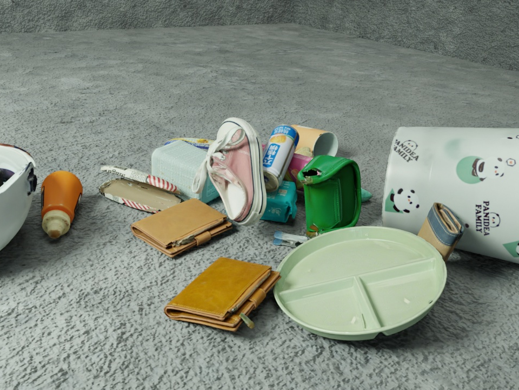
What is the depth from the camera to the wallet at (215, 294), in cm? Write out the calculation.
Opposite edges: (164, 312), (279, 273)
Physical span across the line of sight: about 15.9 cm
Apparent span = sqrt((279 - 164)^2 + (312 - 273)^2) = 121 px
Focal length: about 500 px
Distance = focal length * physical span / apparent span = 500 * 15.9 / 121 = 65.7 cm
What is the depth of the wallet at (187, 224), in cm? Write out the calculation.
Opposite edges: (131, 229), (232, 224)
Physical span across the line of sight: about 16.5 cm
Apparent span = sqrt((232 - 131)^2 + (229 - 224)^2) = 101 px
Distance = focal length * physical span / apparent span = 500 * 16.5 / 101 = 81.7 cm
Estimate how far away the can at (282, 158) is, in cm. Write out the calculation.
Opposite edges: (290, 125), (266, 191)
Physical span across the line of sight: about 12.6 cm
Apparent span = sqrt((290 - 266)^2 + (191 - 125)^2) = 70 px
Distance = focal length * physical span / apparent span = 500 * 12.6 / 70 = 90.0 cm
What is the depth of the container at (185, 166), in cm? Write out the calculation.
Opposite edges: (152, 152), (218, 197)
Physical span across the line of sight: about 14.9 cm
Apparent span = sqrt((218 - 152)^2 + (197 - 152)^2) = 80 px
Distance = focal length * physical span / apparent span = 500 * 14.9 / 80 = 93.1 cm
